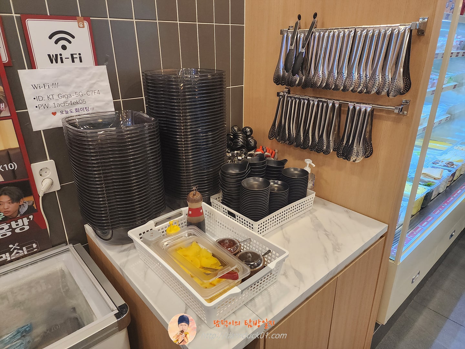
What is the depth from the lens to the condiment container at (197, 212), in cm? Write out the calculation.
Edges: (197, 186), (200, 229)
Physical span parallel to the image plane ~ 16.8 cm
Apparent span = sqrt((200 - 197)**2 + (229 - 186)**2) = 43 px
Focal length ~ 310 px
Distance from the camera = focal length * physical span / apparent span = 310 * 16.8 / 43 = 121.1 cm
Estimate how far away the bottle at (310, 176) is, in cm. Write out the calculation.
Edges: (309, 158), (309, 189)
Physical span parallel to the image plane ~ 14.7 cm
Apparent span = 189 - 158 = 31 px
Distance from the camera = focal length * physical span / apparent span = 310 * 14.7 / 31 = 147.0 cm
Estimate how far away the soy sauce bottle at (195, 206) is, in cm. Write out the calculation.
Edges: (196, 186), (198, 228)
Physical span parallel to the image plane ~ 16.4 cm
Apparent span = sqrt((198 - 196)**2 + (228 - 186)**2) = 42 px
Distance from the camera = focal length * physical span / apparent span = 310 * 16.4 / 42 = 121.0 cm
